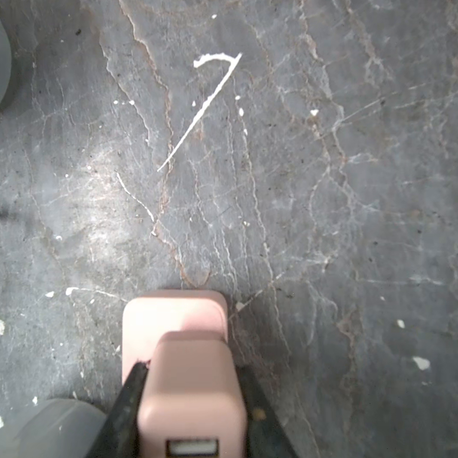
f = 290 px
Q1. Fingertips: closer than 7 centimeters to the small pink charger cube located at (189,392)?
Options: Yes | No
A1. Yes

